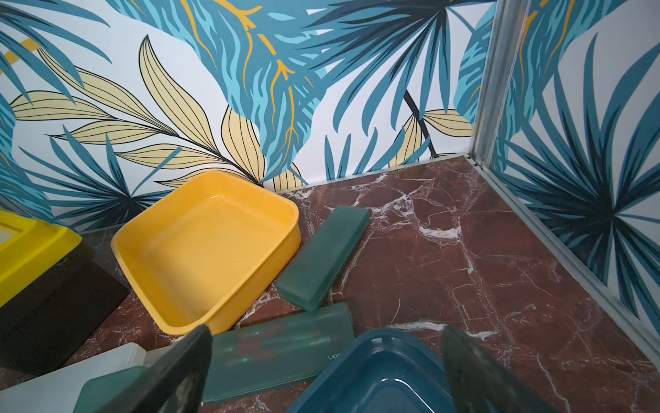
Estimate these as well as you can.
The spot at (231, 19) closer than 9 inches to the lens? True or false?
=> false
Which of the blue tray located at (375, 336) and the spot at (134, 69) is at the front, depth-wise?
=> the blue tray located at (375, 336)
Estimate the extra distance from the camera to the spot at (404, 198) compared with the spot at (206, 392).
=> approximately 7.6 inches
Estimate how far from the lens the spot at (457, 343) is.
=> approximately 3.3 inches
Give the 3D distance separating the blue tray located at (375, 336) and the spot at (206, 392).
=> approximately 8.4 inches
